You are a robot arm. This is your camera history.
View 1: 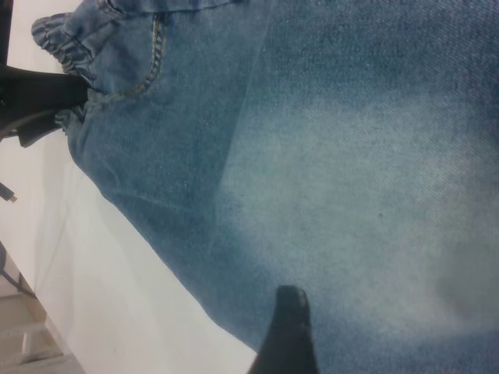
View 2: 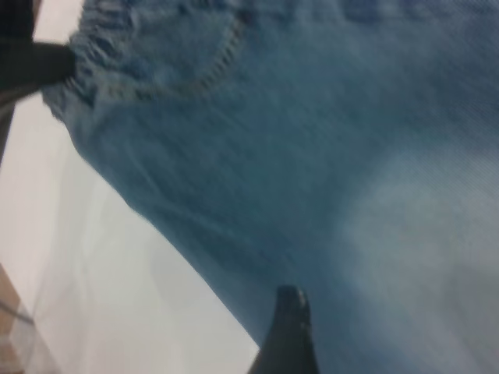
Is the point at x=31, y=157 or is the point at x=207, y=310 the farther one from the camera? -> the point at x=31, y=157
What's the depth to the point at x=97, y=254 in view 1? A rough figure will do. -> approximately 48 centimeters
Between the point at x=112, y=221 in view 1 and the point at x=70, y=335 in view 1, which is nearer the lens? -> the point at x=112, y=221 in view 1
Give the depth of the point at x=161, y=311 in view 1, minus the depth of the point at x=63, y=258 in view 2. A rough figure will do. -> -11 centimeters
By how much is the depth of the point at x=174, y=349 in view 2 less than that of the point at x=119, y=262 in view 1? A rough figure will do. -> 8 centimeters
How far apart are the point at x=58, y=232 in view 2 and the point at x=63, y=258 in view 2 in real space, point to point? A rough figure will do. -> approximately 3 centimeters
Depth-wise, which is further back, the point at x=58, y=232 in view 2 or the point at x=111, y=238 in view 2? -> the point at x=58, y=232 in view 2
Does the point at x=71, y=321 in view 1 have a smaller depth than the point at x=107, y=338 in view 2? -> no
